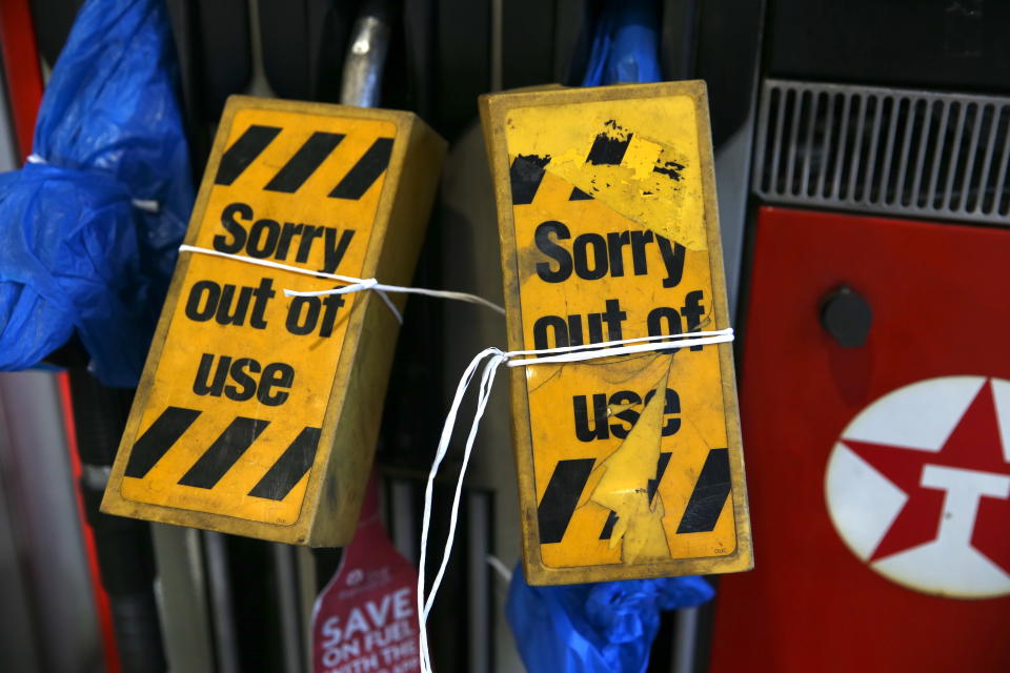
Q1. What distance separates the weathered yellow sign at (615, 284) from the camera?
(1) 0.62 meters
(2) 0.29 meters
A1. (1) 0.62 meters

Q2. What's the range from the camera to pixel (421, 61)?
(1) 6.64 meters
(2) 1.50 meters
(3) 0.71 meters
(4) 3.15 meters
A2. (3) 0.71 meters

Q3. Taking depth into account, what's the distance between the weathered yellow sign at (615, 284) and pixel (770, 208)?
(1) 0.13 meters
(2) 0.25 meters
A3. (1) 0.13 meters

